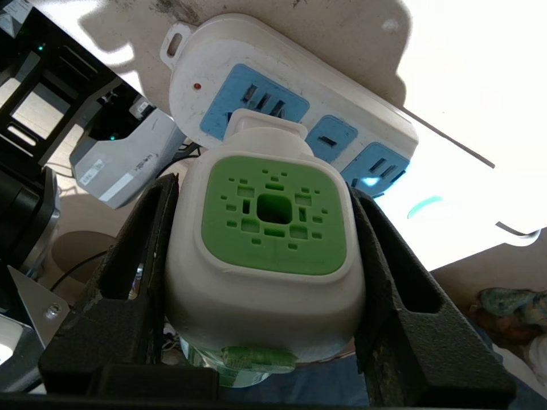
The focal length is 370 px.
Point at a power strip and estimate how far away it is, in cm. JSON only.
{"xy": [241, 67], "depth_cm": 15.4}
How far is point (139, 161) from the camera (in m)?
0.818
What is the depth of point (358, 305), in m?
0.081
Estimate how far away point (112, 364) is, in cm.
6.3
